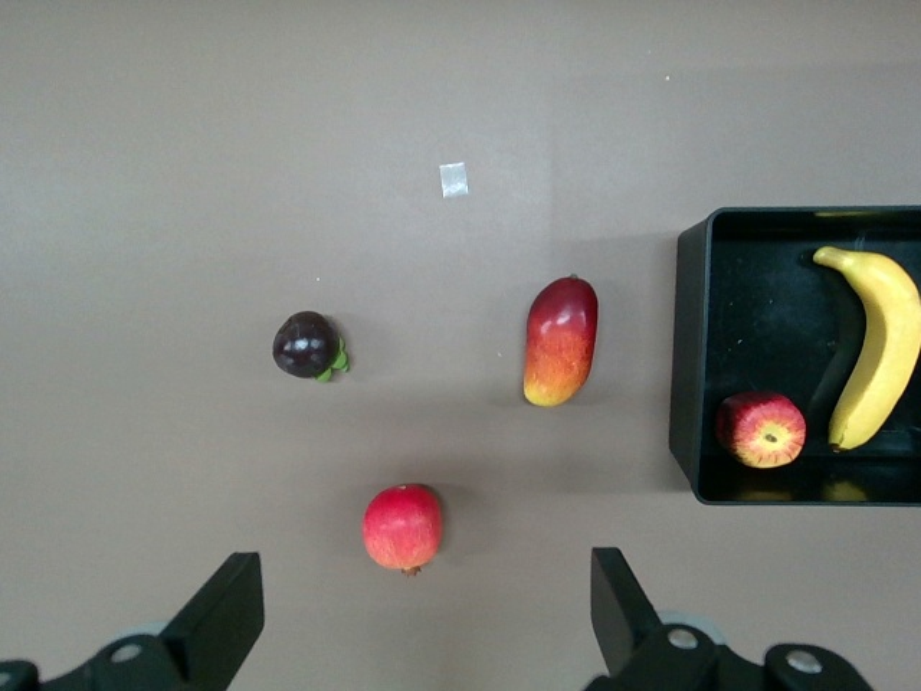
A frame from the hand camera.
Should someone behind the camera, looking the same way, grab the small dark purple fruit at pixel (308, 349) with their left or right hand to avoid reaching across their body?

Left.

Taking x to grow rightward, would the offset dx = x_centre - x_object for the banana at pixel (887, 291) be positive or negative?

Negative.

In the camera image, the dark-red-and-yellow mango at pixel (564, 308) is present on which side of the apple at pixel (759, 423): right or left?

Left.

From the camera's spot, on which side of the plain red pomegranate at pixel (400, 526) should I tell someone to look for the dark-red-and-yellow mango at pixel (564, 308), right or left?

Right.

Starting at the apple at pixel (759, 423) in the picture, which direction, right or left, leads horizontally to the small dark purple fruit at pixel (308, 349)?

Left.

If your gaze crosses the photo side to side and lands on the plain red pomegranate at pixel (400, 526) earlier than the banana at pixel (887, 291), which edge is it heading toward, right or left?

Right.

